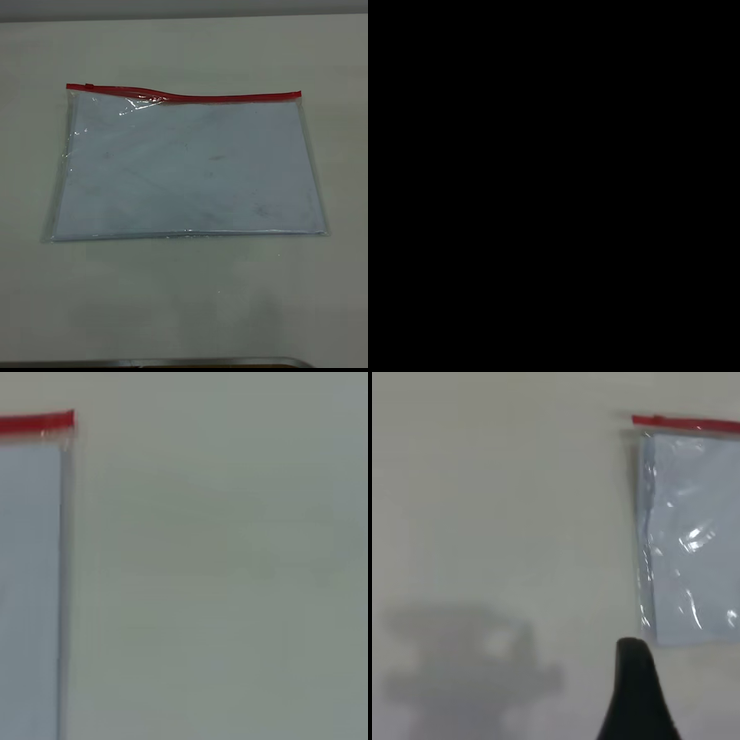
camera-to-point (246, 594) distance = 56 cm
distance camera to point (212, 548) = 57 cm
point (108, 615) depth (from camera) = 56 cm
